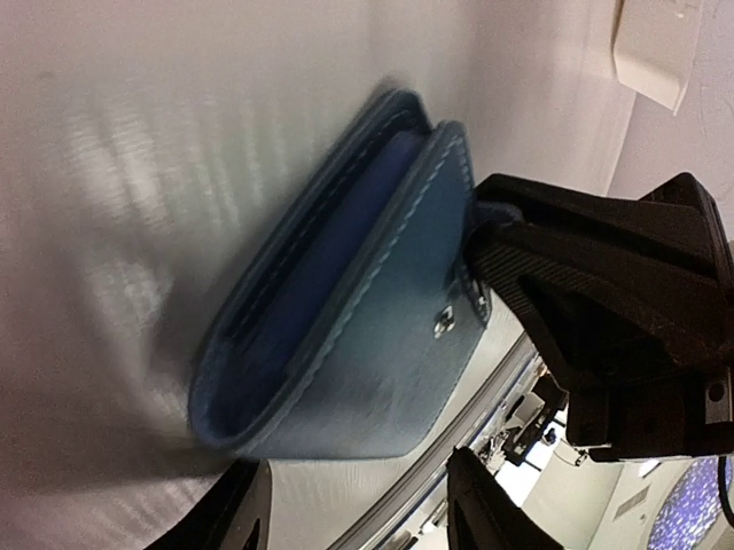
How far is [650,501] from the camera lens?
3.033 meters

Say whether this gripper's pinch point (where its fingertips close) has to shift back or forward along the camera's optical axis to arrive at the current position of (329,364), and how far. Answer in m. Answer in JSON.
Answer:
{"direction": "back", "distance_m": 0.026}

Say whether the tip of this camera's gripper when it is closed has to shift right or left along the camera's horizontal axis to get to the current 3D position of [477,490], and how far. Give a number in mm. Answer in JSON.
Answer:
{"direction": "right", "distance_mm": 26}

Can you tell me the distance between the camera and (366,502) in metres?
0.229

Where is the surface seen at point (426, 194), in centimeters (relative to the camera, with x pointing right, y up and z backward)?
(1.3, 1.4, -7.1)

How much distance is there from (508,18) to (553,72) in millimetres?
62

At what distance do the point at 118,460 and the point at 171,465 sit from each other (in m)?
0.015

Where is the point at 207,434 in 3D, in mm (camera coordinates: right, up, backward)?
(-27, -30, -62)

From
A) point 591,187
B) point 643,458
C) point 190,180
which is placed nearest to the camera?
point 190,180

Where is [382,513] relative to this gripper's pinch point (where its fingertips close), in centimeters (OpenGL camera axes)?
(2.1, -14.4, -17.8)

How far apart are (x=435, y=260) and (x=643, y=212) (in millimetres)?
68

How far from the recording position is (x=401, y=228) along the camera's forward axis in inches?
2.68

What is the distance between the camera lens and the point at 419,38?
0.072 metres

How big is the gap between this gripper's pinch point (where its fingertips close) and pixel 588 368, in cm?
8.0

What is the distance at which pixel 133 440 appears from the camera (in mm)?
62

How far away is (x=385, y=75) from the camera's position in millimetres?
70

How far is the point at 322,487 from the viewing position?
14.8 cm

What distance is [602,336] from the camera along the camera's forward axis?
105 mm

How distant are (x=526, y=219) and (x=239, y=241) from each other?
3.03 inches

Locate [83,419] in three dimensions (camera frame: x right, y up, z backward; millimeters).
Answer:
(-46, -26, -52)

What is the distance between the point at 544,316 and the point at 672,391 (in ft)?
0.189

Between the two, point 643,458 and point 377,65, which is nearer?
point 377,65

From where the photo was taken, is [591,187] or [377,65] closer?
[377,65]

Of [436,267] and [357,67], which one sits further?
[436,267]

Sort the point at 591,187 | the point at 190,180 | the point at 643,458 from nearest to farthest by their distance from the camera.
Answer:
the point at 190,180 < the point at 643,458 < the point at 591,187

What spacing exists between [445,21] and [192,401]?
0.097m

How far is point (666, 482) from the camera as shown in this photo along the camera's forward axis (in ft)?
9.865
